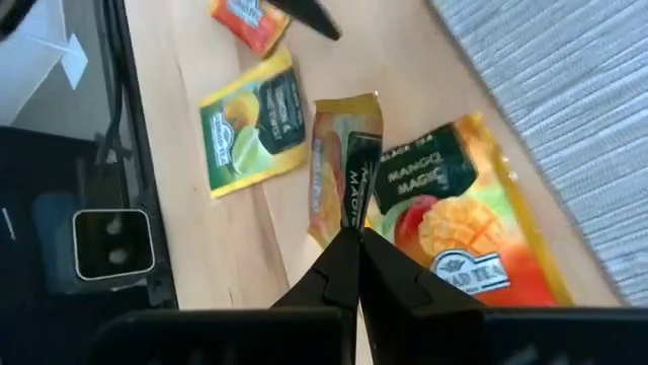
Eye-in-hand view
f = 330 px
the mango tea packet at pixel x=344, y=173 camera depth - 4.5 inches
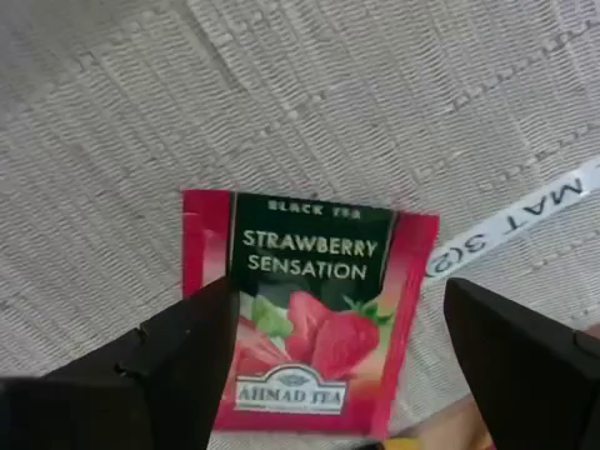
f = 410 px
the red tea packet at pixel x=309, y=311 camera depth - 4.6 inches
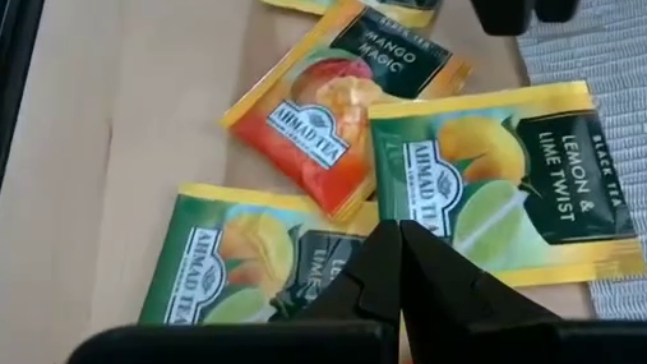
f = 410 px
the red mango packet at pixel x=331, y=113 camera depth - 6.1 inches
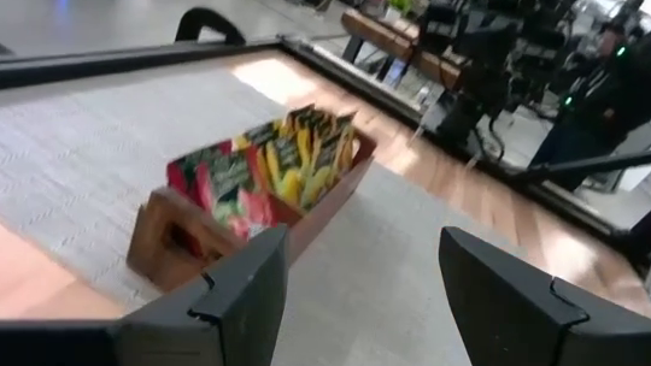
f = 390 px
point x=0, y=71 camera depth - 12.5 inches
